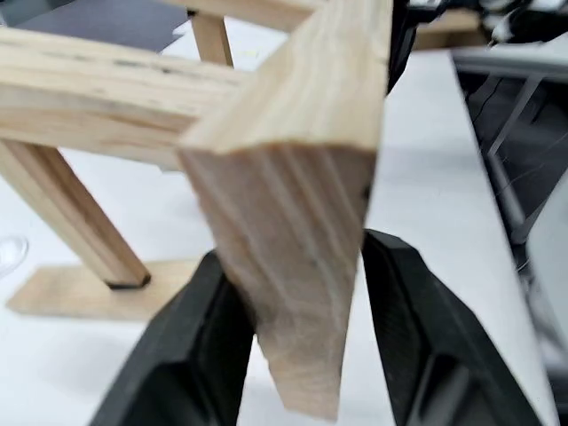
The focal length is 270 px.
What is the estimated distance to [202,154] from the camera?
47mm

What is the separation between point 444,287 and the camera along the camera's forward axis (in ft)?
0.207

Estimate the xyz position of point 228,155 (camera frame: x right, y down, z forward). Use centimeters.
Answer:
(-1.1, -1.2, 4.6)

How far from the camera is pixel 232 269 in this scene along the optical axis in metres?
0.062

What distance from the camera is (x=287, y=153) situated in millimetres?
45

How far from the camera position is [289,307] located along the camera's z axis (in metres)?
0.068

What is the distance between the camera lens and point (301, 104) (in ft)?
0.169

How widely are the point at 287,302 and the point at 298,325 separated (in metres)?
0.010

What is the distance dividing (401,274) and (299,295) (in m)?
0.025

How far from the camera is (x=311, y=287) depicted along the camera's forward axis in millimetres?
63

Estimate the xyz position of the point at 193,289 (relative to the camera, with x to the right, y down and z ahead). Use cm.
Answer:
(-2.3, 1.4, 6.2)

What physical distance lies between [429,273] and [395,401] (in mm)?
34

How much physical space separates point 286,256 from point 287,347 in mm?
40

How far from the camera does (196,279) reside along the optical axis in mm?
65

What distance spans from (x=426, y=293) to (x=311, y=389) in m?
0.069

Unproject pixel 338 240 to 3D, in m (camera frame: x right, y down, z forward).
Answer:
(0.009, 0.003, 0.055)

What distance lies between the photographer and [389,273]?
0.221 feet

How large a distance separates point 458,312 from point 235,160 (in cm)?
5.7
